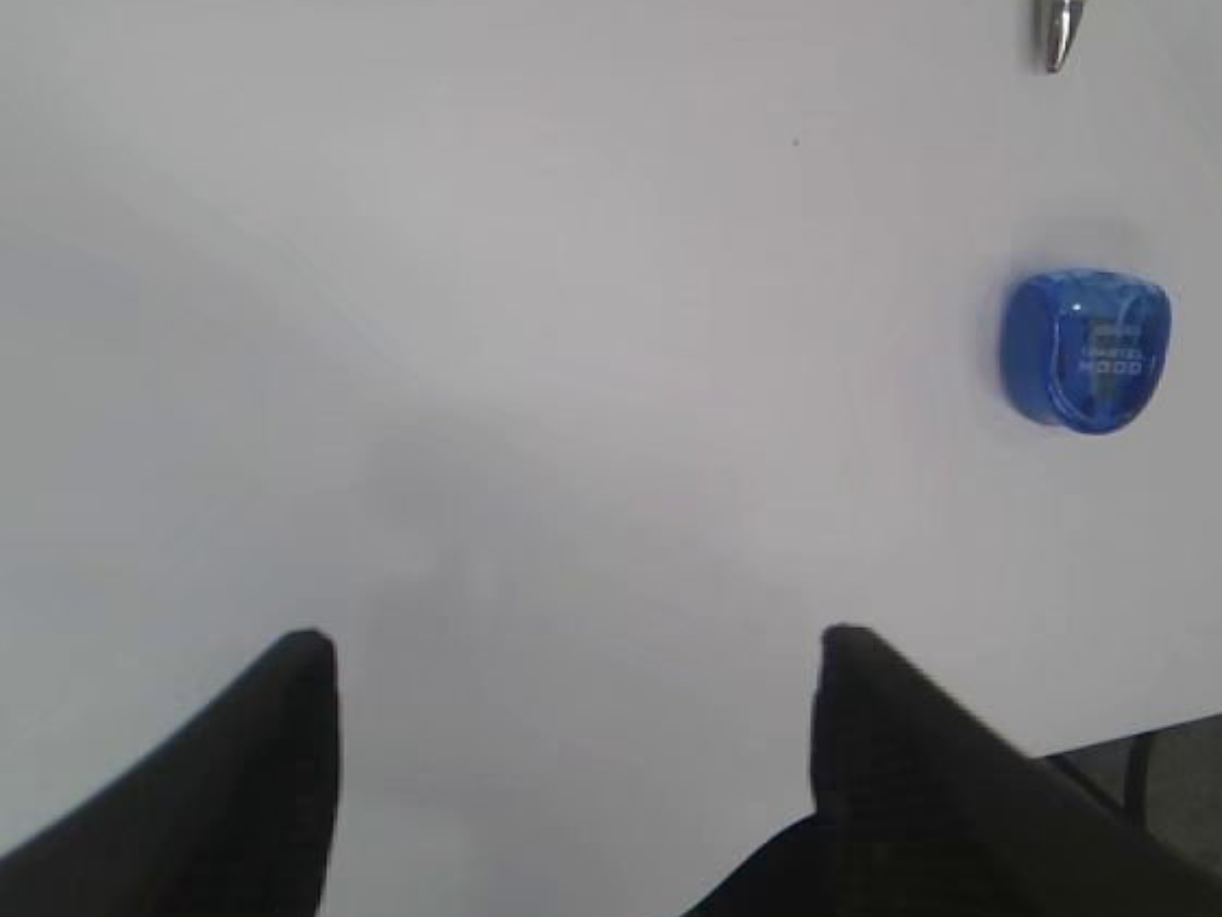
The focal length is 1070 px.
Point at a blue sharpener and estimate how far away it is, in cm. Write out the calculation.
Location: (1088, 349)
Opposite edges: (1066, 429), (1096, 268)
Size in the image = √((1096 - 1066)² + (429 - 268)²) = 164 px
True size ≈ 4.0 cm
Distance = focal length × true size / size in the image = 1070 × 4.0 / 164 = 26.1 cm
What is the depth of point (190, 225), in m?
0.23
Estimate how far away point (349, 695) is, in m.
0.26
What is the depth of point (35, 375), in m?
0.23
